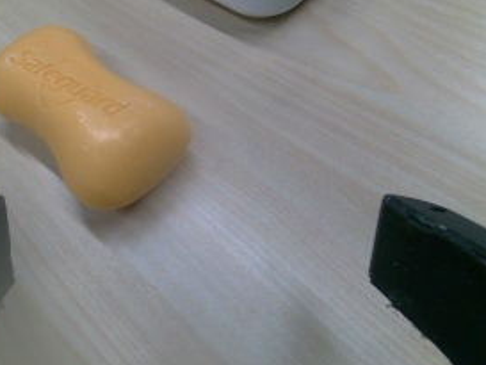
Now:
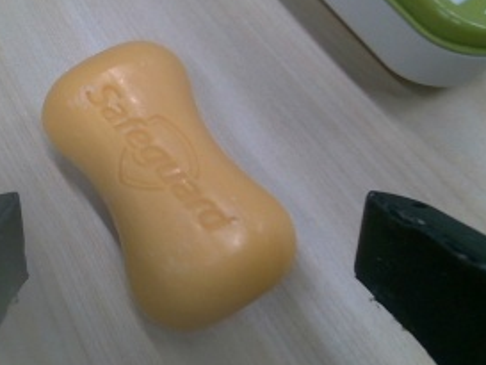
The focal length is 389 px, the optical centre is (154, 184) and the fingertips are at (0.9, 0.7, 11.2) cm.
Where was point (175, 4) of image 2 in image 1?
[77, 15]
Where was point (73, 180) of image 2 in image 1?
[18, 144]
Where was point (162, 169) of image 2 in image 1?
[71, 89]
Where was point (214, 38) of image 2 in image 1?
[111, 28]
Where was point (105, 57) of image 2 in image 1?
[20, 39]
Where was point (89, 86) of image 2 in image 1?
[11, 54]
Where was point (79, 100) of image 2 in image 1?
[5, 64]
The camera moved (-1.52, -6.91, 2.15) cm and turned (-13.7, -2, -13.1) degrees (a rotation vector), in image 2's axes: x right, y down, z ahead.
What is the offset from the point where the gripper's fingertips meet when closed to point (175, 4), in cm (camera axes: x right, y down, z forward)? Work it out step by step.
Match in image 1: (77, 15)
Lens distortion: small
Without the rotation = (77, 15) rotated by (13.7, 2, 13.1) degrees = (138, -124)
Shift in y = -124 - 4 = -128 px
Pixels from centre = -124 - 184 = -308 px
Depth = (focal length * move down - pixels from centre * move ahead) / shift = (389 * (-6.91) - (-308) * 2.15) / (-128) = (-2687.99 - (-662.2)) / (-128) = -2025.79 / (-128) = 15.8 cm
Right of the camera = (x - centre x) * depth / focal length = (175 - 154) * 15.8 / 389 = 0.9 cm
Down from the camera = (y - centre y) * depth / focal length = (4 - 184) * 15.8 / 389 = -7.3 cm
From the fingertips = (right, down, depth) - fingertips = (0.9, -7.3, 15.8) - (0.9, 0.7, 11.2) = (0.0, -8.0, 4.6) cm
Is that point where the fingertips would close? no
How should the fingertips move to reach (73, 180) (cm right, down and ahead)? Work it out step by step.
Match in image 1: (18, 144)
Lens distortion: small
Without the rotation = (18, 144) rotated by (13.7, 2, 13.1) degrees = (49, 17)
Shift in y = 17 - 180 = -163 px
Pixels from centre = 17 - 184 = -167 px
Depth = (focal length * move down - pixels from centre * move ahead) / shift = (389 * (-6.91) - (-167) * 2.15) / (-163) = (-2687.99 - (-359.05)) / (-163) = -2328.94 / (-163) = 14.3 cm
Right of the camera = (x - centre x) * depth / focal length = (73 - 154) * 14.3 / 389 = -3.0 cm
Down from the camera = (y - centre y) * depth / focal length = (180 - 184) * 14.3 / 389 = -0.1 cm
From the fingertips = (right, down, depth) - fingertips = (-3.0, -0.1, 14.3) - (0.9, 0.7, 11.2) = (-3.9, -0.8, 3.1) cm
Is that point where the fingertips would close? no
